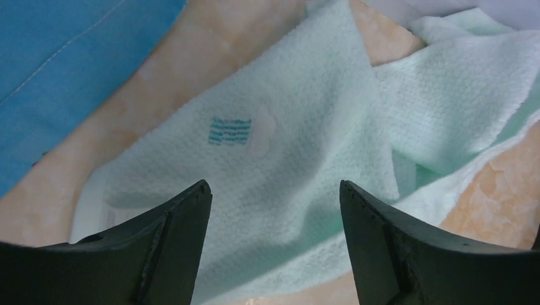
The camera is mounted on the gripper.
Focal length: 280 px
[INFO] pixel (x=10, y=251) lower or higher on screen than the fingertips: lower
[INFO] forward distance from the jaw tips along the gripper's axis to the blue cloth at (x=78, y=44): 4 cm
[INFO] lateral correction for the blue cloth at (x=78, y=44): left
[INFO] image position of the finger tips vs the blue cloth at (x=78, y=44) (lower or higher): lower
